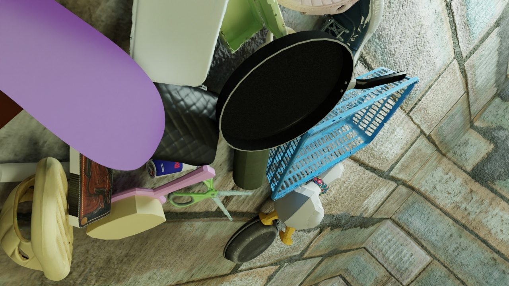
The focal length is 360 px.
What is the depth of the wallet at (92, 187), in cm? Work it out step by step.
Endpoints: (80, 153), (77, 227)
Physical size ≈ 10.1 cm
Size in the image = √((80 − 77)² + (227 − 153)²) = 74 px
Distance from the camera = focal length × physical size / size in the image = 360 × 10.1 / 74 = 49.1 cm
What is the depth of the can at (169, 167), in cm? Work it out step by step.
Endpoints: (146, 166), (197, 166)
Physical size ≈ 9.0 cm
Size in the image = 197 − 146 = 51 px
Distance from the camera = focal length × physical size / size in the image = 360 × 9.0 / 51 = 63.5 cm
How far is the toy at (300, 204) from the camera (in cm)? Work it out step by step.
Endpoints: (262, 223), (342, 165)
Physical size ≈ 26.4 cm
Size in the image = √((342 − 262)² + (223 − 165)²) = 99 px
Distance from the camera = focal length × physical size / size in the image = 360 × 26.4 / 99 = 96.0 cm
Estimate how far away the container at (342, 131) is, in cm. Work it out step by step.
Endpoints: (271, 188), (416, 77)
Physical size ≈ 42.2 cm
Size in the image = √((416 − 271)² + (188 − 77)²) = 183 px
Distance from the camera = focal length × physical size / size in the image = 360 × 42.2 / 183 = 83.0 cm
